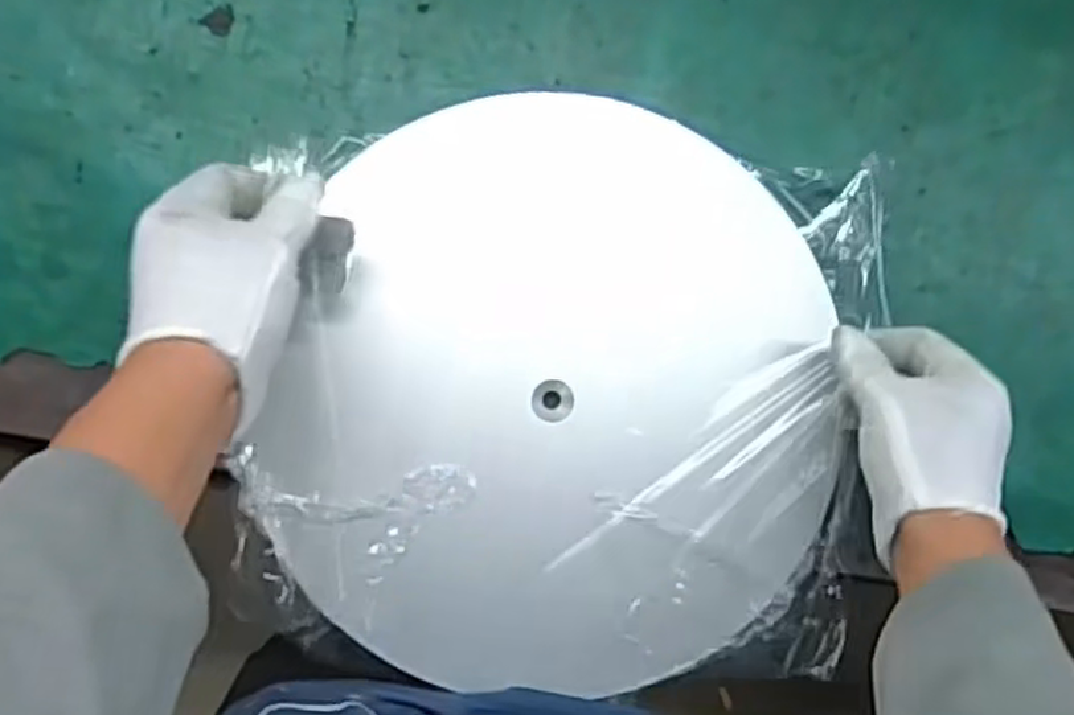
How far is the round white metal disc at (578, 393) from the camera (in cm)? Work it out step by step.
Endpoints: (236, 457), (844, 457)
Actual size ≈ 33.1 cm
Size in pixels = 844 - 236 = 608 px
Focal length ≈ 980 px
Distance from the camera = focal length * actual size / size in pixels = 980 * 33.1 / 608 = 53.4 cm
